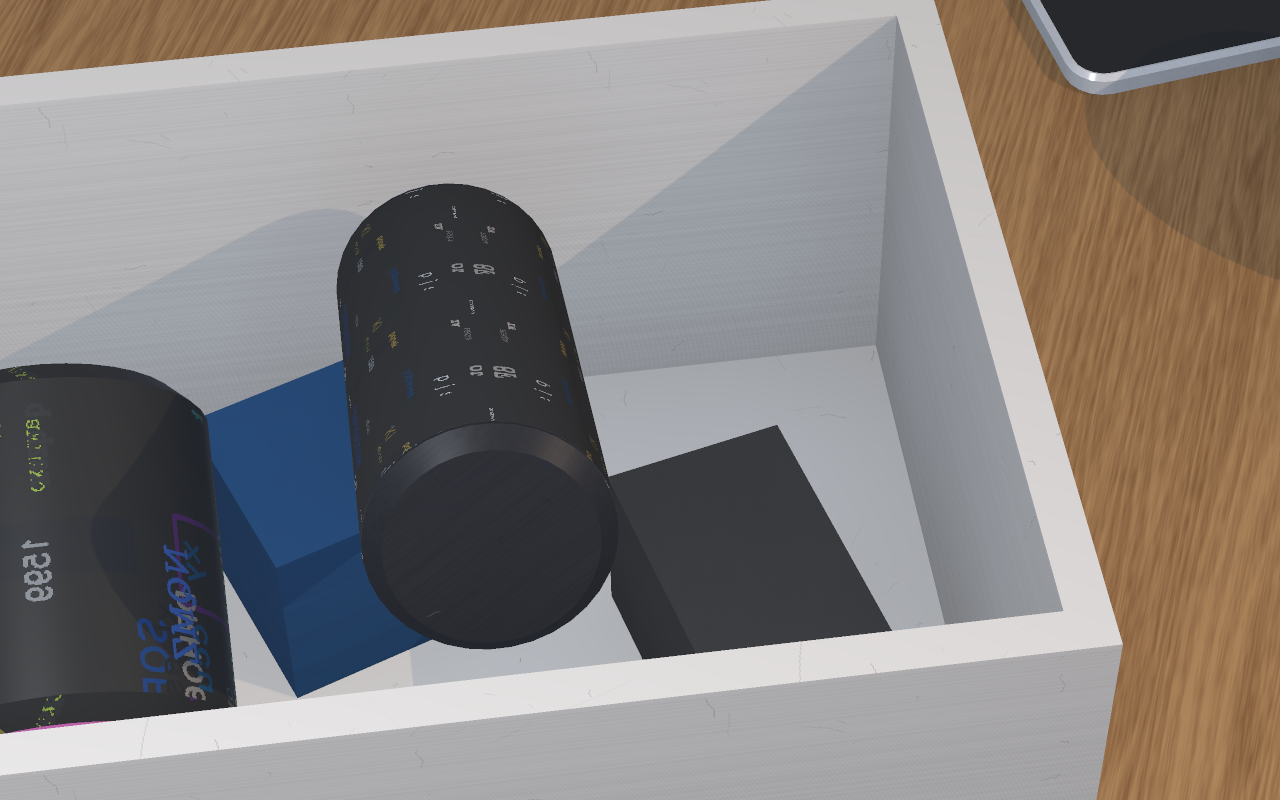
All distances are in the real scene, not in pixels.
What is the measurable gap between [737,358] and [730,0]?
14.7 cm

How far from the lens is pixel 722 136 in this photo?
0.769 m

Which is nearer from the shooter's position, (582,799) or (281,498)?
(582,799)

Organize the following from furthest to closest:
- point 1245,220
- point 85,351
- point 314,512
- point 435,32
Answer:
point 435,32, point 1245,220, point 85,351, point 314,512

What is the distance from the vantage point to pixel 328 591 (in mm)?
738

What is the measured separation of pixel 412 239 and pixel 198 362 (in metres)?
0.111

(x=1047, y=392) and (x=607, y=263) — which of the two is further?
(x=607, y=263)

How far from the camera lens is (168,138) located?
74.5cm

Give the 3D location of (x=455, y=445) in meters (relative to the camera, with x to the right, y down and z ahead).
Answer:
(-0.037, 0.009, 0.629)

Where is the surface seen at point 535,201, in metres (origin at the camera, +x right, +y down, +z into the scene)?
(-0.026, -0.049, 0.777)

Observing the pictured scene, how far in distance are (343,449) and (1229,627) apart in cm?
22.3

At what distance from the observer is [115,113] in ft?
2.418

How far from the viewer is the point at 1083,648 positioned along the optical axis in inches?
24.51

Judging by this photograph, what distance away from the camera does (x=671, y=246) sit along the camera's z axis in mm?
796

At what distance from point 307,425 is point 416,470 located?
0.417 ft

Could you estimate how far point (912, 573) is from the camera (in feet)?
2.571

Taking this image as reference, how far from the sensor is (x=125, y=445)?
699 millimetres
